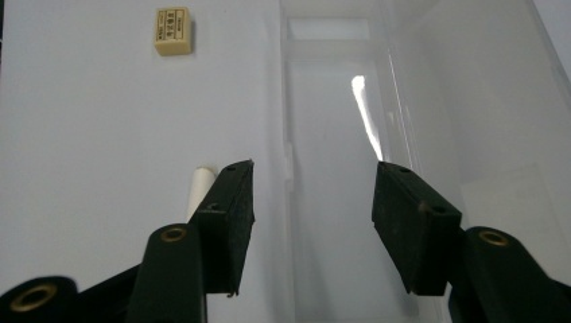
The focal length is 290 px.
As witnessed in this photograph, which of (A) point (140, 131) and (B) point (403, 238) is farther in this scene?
(A) point (140, 131)

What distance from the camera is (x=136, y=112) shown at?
19.3 centimetres

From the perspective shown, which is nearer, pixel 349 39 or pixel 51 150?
pixel 51 150

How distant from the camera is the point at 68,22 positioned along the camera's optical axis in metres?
0.219

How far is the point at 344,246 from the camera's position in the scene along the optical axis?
165 millimetres

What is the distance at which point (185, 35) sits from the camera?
201 millimetres

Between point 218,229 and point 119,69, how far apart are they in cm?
18.6

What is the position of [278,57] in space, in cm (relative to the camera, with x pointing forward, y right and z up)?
(21.1, -0.5, 7.5)

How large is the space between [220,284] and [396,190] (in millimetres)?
55

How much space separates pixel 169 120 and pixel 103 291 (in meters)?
0.146

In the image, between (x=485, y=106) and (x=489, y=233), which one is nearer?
(x=489, y=233)

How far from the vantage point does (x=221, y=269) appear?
0.242 ft

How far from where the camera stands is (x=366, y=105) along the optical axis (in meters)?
0.198

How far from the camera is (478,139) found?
0.624 ft

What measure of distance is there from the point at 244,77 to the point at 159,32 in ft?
0.216

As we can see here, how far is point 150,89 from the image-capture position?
199 mm

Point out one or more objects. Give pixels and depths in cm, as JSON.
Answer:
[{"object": "tray", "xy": [330, 121], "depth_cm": 19.3}, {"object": "small beige eraser", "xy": [174, 31], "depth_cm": 20.2}, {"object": "white stick", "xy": [199, 186], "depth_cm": 16.5}]

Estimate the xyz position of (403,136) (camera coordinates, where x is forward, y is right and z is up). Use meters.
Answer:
(0.190, 0.077, 0.016)
